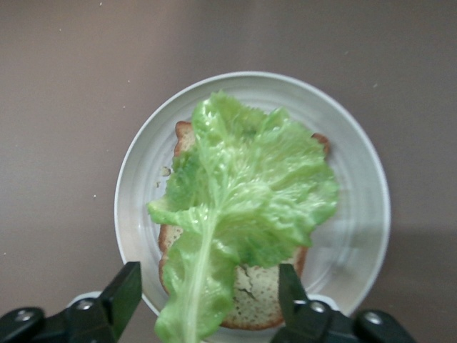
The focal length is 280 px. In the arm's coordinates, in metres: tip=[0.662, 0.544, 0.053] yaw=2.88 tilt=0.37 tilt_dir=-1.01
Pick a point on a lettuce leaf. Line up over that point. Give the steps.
Lettuce leaf: pixel (250, 207)
Going straight down, the gripper lands at: (218, 269)
Gap right in the picture: about 0.022 m
Gap up in the picture: about 0.038 m
Picture right, in the arm's axes = (cos(yaw), sin(yaw)) = (cos(2.88), sin(2.88)) = (-0.966, 0.259)
Picture up, in the arm's axes = (-sin(yaw), cos(yaw)) = (-0.259, -0.966)
Move = gap right * picture right + gap up * picture up = 0.022 * (-0.966, 0.259) + 0.038 * (-0.259, -0.966) = (-0.031, -0.031) m
Goal = tip + move = (0.662, 0.544) + (-0.031, -0.031) = (0.631, 0.513) m
Length of the move = sqrt((-0.031)^2 + (-0.031)^2) = 0.044 m
Already lined up (within 0.02 m)? 0.044 >= 0.02, so no
